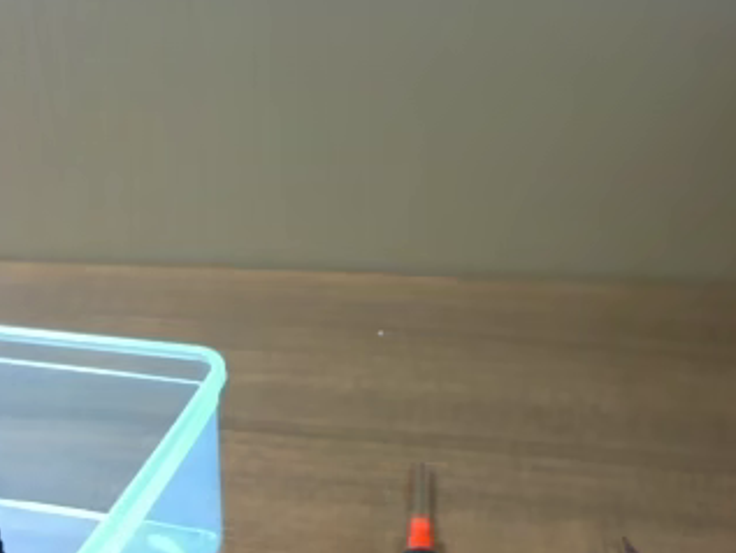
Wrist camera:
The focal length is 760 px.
Operator: How far off is the point at x=525, y=365 from whoever took this picture?
1) 1672 mm 2) 505 mm 3) 919 mm 4) 278 mm
Robot: 2) 505 mm
Operator: camera to the point at x=235, y=303 distance pls
1) 318 mm 2) 169 mm 3) 598 mm
Robot: 3) 598 mm
Operator: Are the camera and the point at x=186, y=503 separated by more than 220 mm?
1) Yes 2) No
Robot: 1) Yes
Operator: Does the gap between the lens and the point at x=210, y=226 exceed 400 mm?
1) Yes 2) No
Robot: 1) Yes
